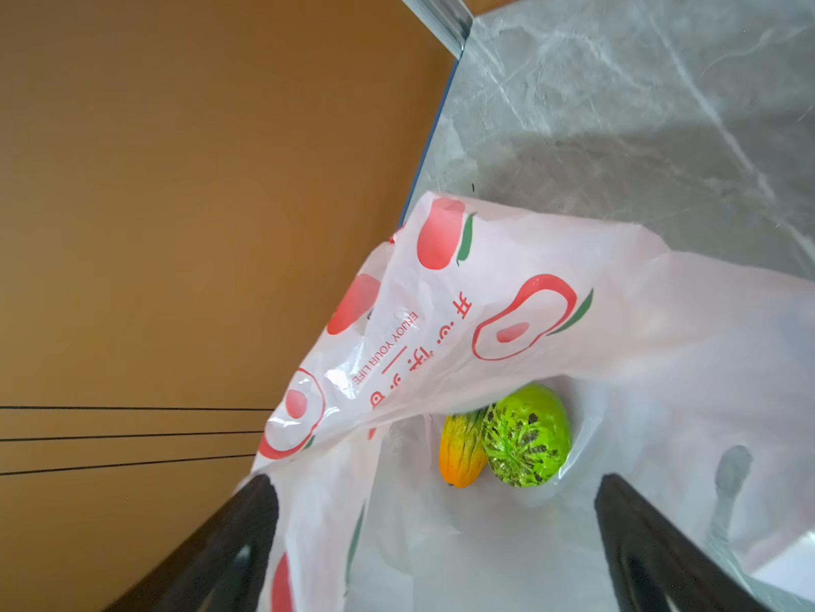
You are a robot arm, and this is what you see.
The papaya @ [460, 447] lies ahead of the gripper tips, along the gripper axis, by 15 centimeters.
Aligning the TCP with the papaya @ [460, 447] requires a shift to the right.
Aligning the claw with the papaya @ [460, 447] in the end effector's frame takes 1 centimeter to the right and 15 centimeters down.
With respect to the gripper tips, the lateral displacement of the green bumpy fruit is 6 centimeters to the right.
